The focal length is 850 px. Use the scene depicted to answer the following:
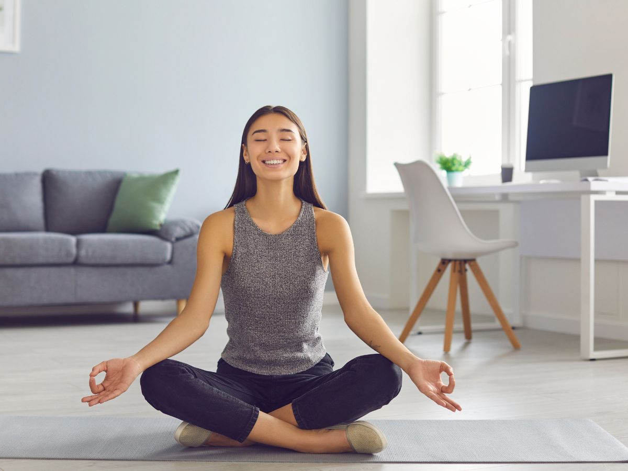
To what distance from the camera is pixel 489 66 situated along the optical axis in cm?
491

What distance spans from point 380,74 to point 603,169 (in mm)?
2105

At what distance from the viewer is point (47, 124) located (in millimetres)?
4860

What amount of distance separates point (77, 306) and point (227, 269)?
3.24 metres

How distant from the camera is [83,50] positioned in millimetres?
4936

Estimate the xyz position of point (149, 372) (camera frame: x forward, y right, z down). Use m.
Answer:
(1.71, -0.33, 0.28)

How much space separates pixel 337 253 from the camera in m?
1.86

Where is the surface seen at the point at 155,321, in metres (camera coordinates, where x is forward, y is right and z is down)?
(4.51, -0.84, 0.46)

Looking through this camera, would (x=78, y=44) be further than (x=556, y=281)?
Yes

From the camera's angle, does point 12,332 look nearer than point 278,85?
Yes

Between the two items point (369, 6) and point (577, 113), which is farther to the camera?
point (369, 6)

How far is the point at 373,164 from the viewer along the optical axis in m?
5.38

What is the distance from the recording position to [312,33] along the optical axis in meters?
5.52

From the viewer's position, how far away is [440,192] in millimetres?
3404

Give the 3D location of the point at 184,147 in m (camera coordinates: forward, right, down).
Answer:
(5.17, -0.78, -0.54)

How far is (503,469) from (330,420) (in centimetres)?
36

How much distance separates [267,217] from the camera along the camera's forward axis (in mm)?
1895

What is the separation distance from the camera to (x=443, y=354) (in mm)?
3314

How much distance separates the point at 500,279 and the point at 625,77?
123cm

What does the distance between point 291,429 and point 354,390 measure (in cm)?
18

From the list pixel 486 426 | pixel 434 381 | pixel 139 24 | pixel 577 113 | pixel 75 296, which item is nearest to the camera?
pixel 434 381

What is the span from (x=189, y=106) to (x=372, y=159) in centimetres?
119

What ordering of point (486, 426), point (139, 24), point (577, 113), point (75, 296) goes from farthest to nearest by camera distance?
point (139, 24)
point (75, 296)
point (577, 113)
point (486, 426)
